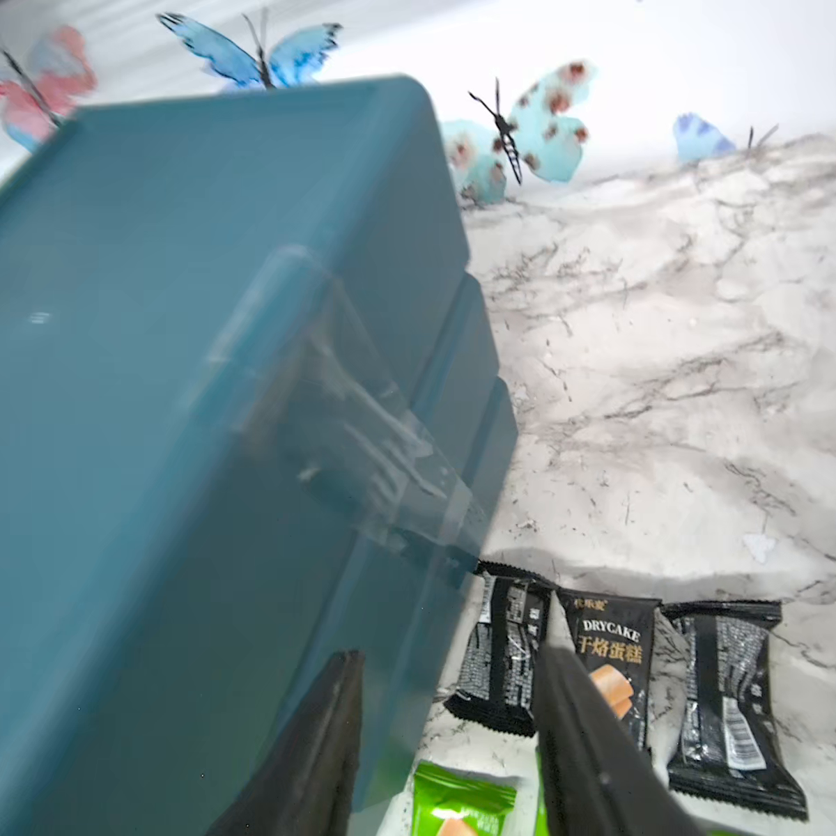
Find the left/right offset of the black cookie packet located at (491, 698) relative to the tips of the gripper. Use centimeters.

Right 2.7 centimeters

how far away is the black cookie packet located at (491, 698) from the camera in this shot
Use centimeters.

24.7 centimeters

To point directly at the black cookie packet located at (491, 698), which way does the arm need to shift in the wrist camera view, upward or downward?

Down

